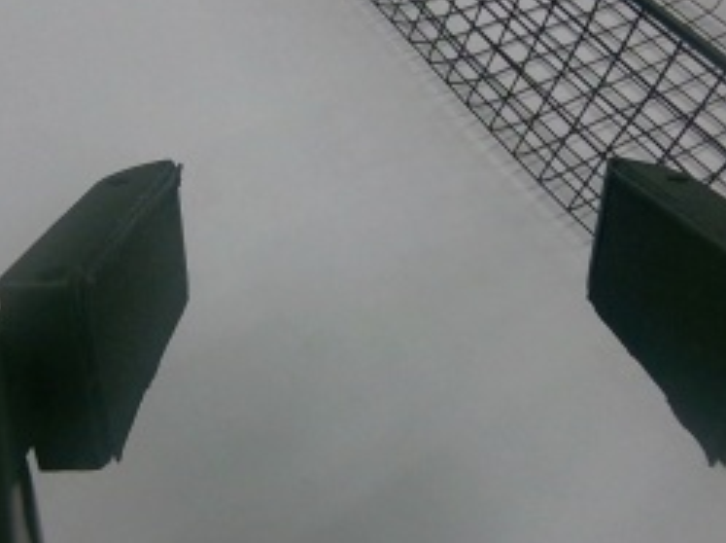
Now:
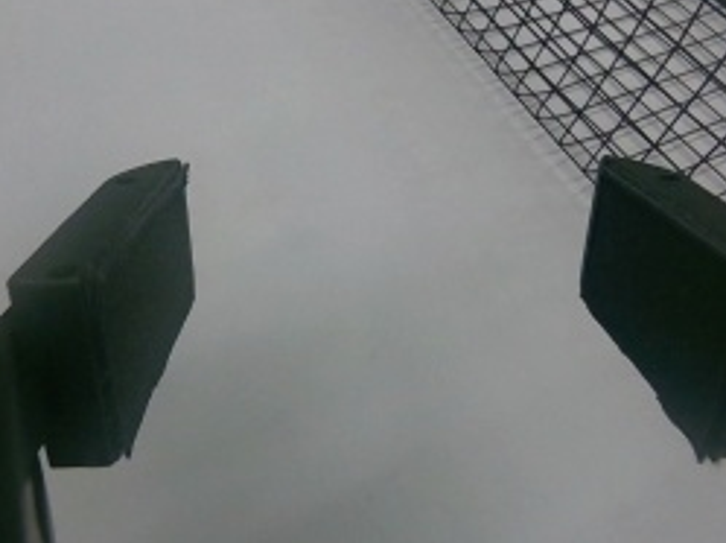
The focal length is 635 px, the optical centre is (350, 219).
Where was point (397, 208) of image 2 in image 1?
[331, 200]
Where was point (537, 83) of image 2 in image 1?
[470, 70]
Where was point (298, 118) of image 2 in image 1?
[235, 117]
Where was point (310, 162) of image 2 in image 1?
[246, 159]
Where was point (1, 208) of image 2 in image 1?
out of view
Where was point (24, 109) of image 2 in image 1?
out of view
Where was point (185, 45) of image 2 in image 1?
[122, 51]
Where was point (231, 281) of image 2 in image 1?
hidden
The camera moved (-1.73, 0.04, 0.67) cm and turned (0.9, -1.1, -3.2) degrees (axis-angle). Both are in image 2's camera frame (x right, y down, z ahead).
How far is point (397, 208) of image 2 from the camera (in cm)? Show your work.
Match in image 1: (331, 200)
Lens distortion: small
Without the rotation = (331, 200) rotated by (-0.9, 1.1, 3.2) degrees = (344, 209)
Parallax in x = 344 − 397 = -53 px
Pixels from centre = 344 − 350 = -6 px
Depth = (focal length × move right − pixels from centre × move ahead) / parallax = (635 × (-1.73) − (-6) × 0.67) / (-53) = (-1098.55 − (-4.02)) / (-53) = -1094.53 / (-53) = 20.7 cm
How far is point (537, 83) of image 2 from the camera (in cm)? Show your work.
Match in image 1: (470, 70)
Lens distortion: small
Without the rotation = (470, 70) rotated by (-0.9, 1.1, 3.2) degrees = (490, 87)
Parallax in x = 490 − 537 = -47 px
Pixels from centre = 490 − 350 = 140 px
Depth = (focal length × move right − pixels from centre × move ahead) / parallax = (635 × (-1.73) − 140 × 0.67) / (-47) = (-1098.55 − 93.8) / (-47) = -1192.35 / (-47) = 25.4 cm
